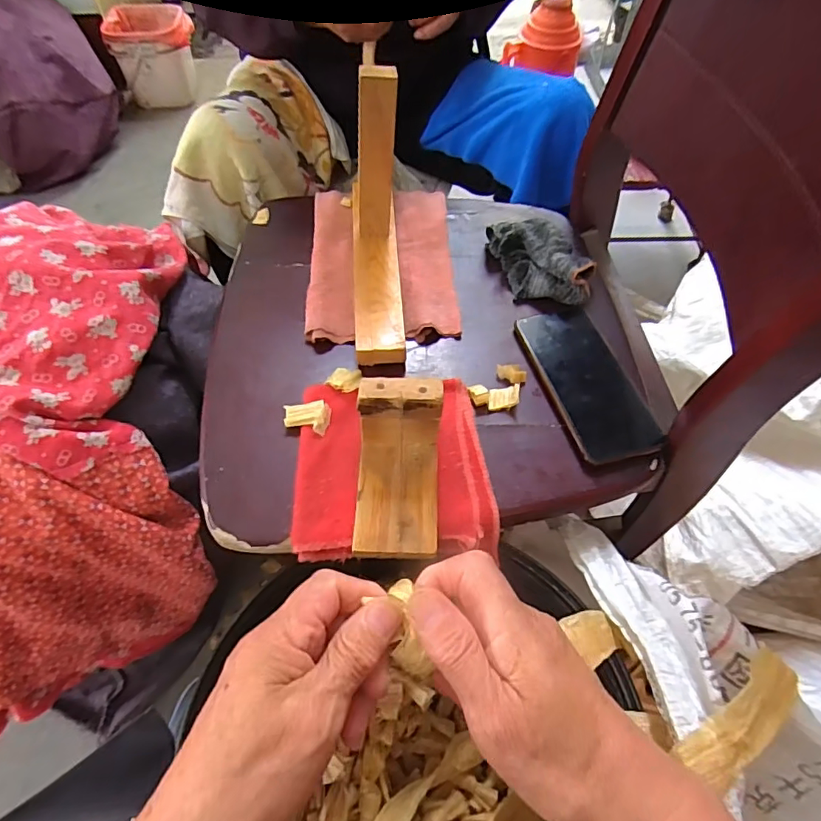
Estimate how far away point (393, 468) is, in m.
0.342
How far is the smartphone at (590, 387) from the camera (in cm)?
46.7
